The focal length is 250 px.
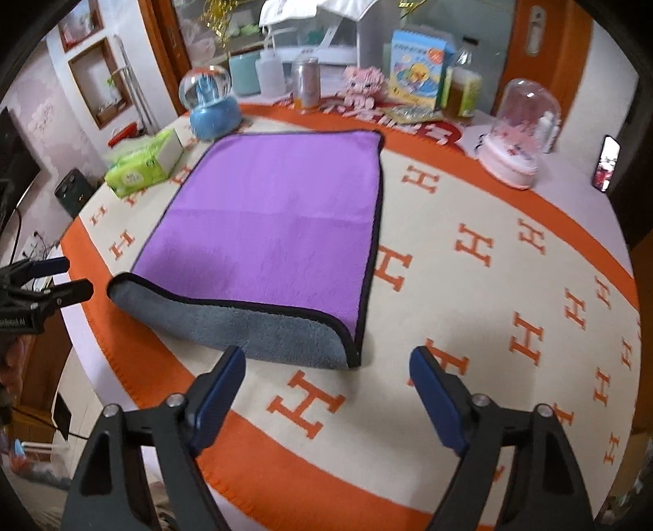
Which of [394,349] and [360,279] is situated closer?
[394,349]

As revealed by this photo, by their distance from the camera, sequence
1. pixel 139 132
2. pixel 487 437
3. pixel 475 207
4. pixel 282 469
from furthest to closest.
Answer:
pixel 139 132, pixel 475 207, pixel 282 469, pixel 487 437

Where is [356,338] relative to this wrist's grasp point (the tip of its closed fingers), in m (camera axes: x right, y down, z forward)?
(0.023, 0.012, 0.077)

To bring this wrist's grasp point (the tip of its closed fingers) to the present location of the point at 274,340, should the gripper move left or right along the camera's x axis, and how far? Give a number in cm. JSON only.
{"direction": "left", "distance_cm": 4.4}

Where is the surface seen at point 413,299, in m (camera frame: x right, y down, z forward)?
(0.080, 0.017, 0.223)

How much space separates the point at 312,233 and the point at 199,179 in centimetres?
21.3

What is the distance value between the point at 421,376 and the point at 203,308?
0.637 feet

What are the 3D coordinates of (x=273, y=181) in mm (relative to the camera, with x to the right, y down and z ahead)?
(-70, -129, 300)

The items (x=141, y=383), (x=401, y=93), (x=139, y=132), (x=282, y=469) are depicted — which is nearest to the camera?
(x=282, y=469)

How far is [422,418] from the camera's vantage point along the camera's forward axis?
17.3 centimetres

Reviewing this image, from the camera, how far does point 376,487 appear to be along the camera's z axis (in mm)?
148

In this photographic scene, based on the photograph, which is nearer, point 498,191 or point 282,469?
point 282,469

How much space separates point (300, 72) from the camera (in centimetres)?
33.0

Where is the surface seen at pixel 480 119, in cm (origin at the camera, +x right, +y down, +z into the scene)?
(35.7, -37.7, 41.1)

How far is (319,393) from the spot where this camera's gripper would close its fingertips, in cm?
8.2

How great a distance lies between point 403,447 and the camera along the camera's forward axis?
16.3 cm

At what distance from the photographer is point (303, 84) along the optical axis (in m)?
0.350

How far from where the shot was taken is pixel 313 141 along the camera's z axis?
338 mm

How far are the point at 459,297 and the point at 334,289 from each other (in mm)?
124

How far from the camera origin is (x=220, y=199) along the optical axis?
0.293m

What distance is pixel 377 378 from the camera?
0.631 feet

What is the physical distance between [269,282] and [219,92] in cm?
37.2

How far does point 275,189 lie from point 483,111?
612 millimetres

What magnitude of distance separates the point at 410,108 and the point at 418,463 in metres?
0.568

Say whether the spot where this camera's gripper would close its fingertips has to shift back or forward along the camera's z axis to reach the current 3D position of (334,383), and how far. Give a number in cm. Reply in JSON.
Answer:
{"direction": "forward", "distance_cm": 6.4}

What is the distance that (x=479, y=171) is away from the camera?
0.309 meters

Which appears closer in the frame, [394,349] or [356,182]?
[394,349]
